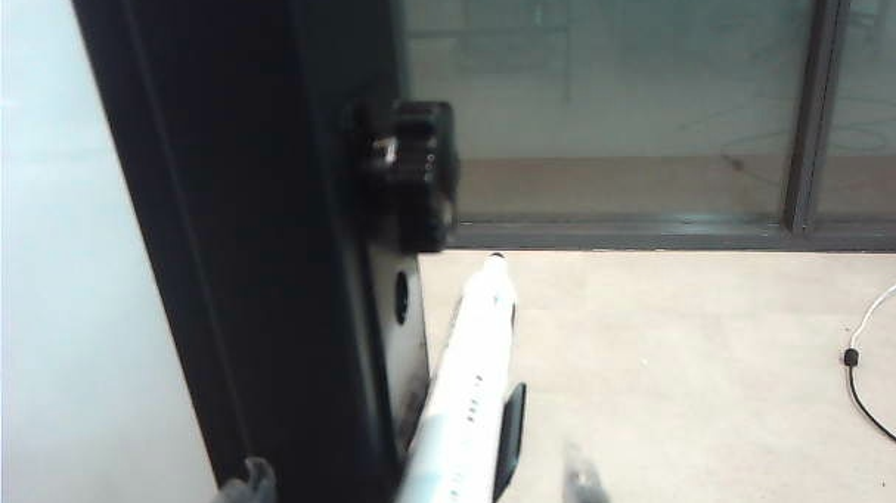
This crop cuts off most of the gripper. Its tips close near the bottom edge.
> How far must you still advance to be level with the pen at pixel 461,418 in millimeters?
18 mm.
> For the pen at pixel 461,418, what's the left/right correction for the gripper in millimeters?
Right by 5 mm.
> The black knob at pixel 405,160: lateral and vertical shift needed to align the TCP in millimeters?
Left by 1 mm, up by 43 mm.
